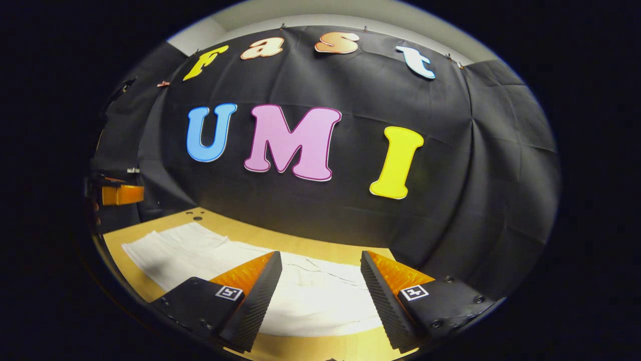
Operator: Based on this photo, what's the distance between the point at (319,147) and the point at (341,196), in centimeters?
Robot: About 22.8 cm
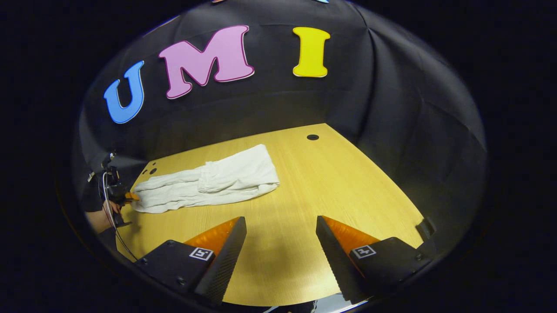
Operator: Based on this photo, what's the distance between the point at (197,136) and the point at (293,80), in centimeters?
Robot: About 53.5 cm
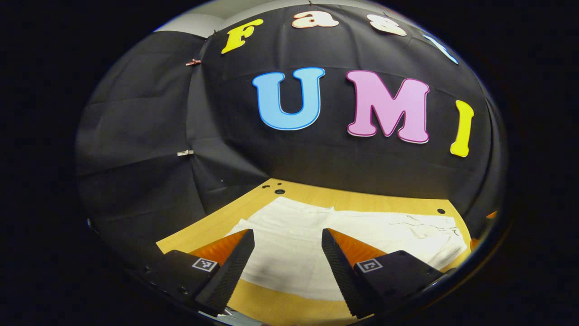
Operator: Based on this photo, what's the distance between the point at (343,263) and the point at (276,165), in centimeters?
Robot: About 70.2 cm
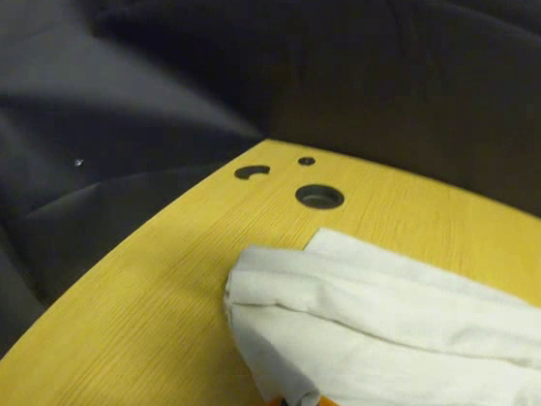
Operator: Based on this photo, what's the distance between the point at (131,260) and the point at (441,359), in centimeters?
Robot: About 27.8 cm
